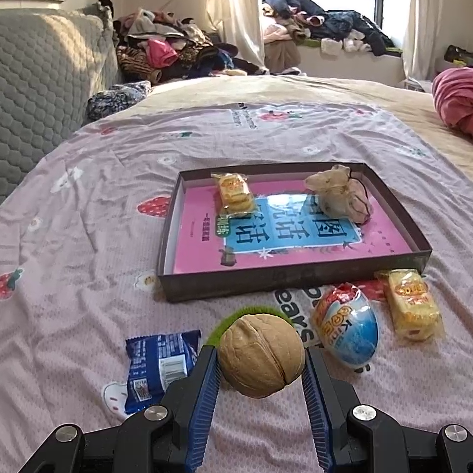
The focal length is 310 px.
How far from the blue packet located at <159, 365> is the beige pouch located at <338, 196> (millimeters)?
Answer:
295
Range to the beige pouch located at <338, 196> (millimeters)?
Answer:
383
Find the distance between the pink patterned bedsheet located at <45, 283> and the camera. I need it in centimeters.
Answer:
30.5
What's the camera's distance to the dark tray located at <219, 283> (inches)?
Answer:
11.9
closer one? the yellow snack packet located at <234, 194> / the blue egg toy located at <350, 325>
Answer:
blue egg toy
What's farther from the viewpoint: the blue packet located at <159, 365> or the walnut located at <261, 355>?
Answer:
blue packet
